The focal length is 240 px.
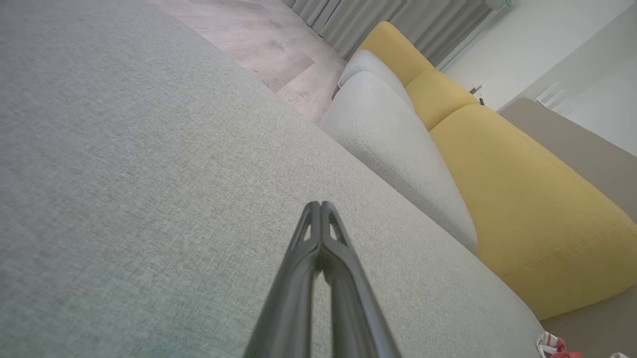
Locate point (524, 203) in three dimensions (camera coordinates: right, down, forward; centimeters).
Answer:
(66.0, 4.4, 75.7)

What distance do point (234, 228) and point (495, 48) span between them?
9.527 ft

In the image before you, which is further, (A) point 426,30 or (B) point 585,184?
(A) point 426,30

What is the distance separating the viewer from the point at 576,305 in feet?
2.252

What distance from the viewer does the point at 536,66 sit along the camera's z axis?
154.7 centimetres

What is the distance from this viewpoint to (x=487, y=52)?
7.286ft

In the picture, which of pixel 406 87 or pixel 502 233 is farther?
pixel 406 87

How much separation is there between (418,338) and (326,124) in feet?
2.382

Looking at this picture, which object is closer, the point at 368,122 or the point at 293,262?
the point at 293,262

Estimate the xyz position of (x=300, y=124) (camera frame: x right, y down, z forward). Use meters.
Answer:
(-0.024, -0.091, 0.340)

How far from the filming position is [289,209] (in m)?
0.205

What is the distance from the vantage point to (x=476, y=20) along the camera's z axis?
2.802m

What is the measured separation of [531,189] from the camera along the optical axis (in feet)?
2.518

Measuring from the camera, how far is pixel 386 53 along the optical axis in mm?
2541

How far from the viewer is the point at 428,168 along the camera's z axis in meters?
0.739

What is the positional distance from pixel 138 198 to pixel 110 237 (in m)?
0.027

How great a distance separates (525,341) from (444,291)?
230mm
